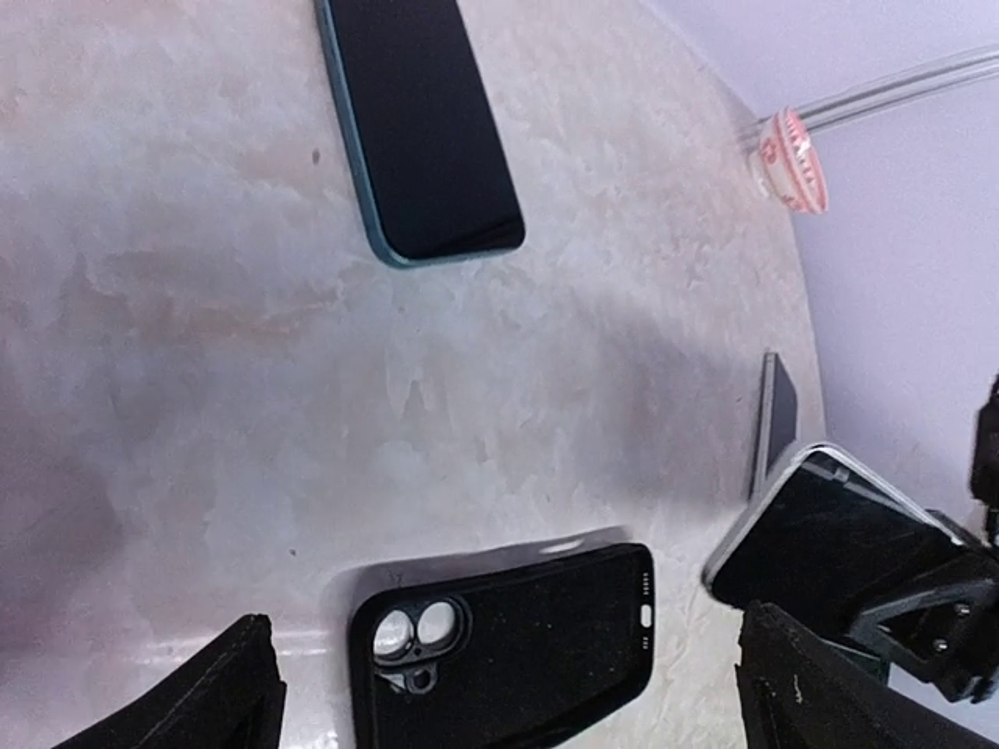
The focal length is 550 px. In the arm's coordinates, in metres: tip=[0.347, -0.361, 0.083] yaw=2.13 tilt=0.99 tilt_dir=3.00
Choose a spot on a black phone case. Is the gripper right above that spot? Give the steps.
Black phone case: at (550, 654)
Where the gripper would land: (329, 597)
Error right in the image ≈ 0.091 m
Error up in the image ≈ -0.032 m
Image right, in the arm's axes = (cos(yaw), sin(yaw)) = (cos(2.13), sin(2.13)) = (-0.531, 0.848)
Image up, in the arm's axes = (-sin(yaw), cos(yaw)) = (-0.848, -0.531)
Move = error right × image right + error up × image up = 0.091 × (-0.531, 0.848) + (-0.032) × (-0.848, -0.531) = (-0.021, 0.094) m
Goal = tip + move = (0.347, -0.361) + (-0.021, 0.094) = (0.326, -0.267) m
Length of the move = √((-0.021)² + 0.094²) = 0.096 m
Lined up (within 0.02 m)? 0.096 ≥ 0.02, so no
